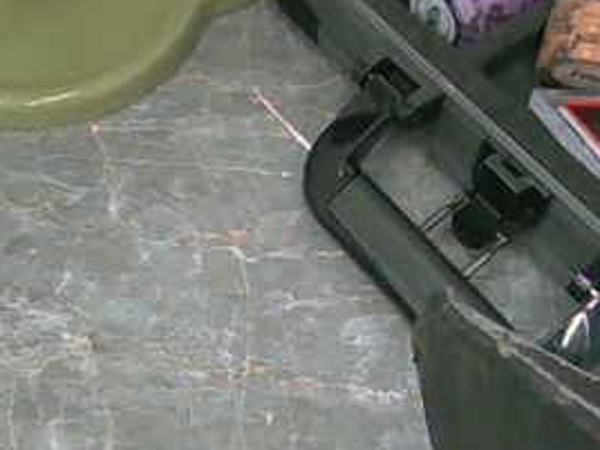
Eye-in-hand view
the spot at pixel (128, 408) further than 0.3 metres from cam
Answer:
yes
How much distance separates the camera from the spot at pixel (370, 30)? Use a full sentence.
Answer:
The camera sees the spot at pixel (370, 30) at a depth of 0.413 metres.
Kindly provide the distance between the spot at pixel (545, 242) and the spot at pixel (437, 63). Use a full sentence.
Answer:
The direct distance between the spot at pixel (545, 242) and the spot at pixel (437, 63) works out to 0.081 metres.
